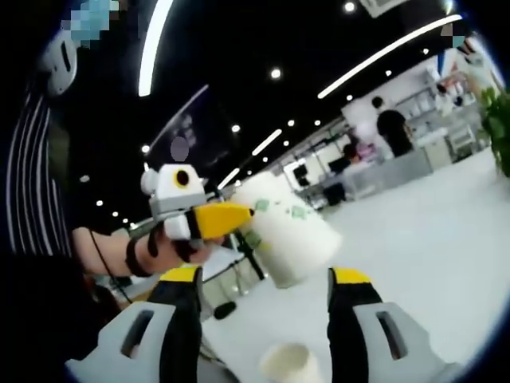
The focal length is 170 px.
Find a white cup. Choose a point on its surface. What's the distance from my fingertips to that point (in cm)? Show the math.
Where the fingertips would meet: pixel (277, 263), depth ≈ 12.8 cm
White cup: pixel (288, 227), depth ≈ 11.8 cm
Forward = object depth - fingertip depth = 11.8 - 12.8 = -1.0 cm
Right of the fingertips ≈ 0.7 cm
Down from the fingertips ≈ -3.2 cm
Total distance = sqrt(forward^2 + right^2 + down^2) = sqrt((-1.0)^2 + 0.7^2 + (-3.2)^2) = 3.4 cm
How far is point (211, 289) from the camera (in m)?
0.555
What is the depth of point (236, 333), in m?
0.350
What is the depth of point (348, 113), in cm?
424.0
